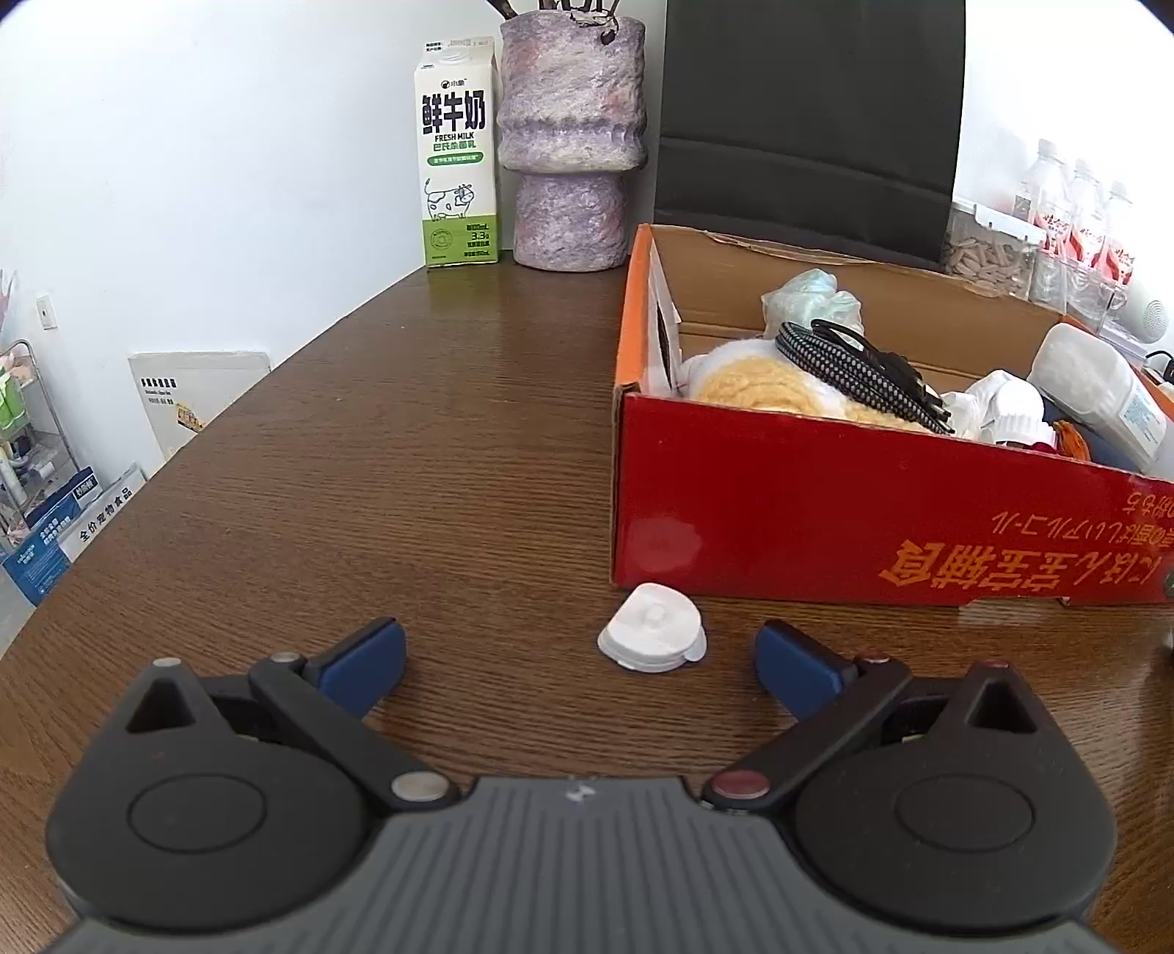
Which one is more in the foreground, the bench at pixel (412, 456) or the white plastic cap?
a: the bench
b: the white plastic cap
b
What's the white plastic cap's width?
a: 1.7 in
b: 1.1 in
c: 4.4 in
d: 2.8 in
b
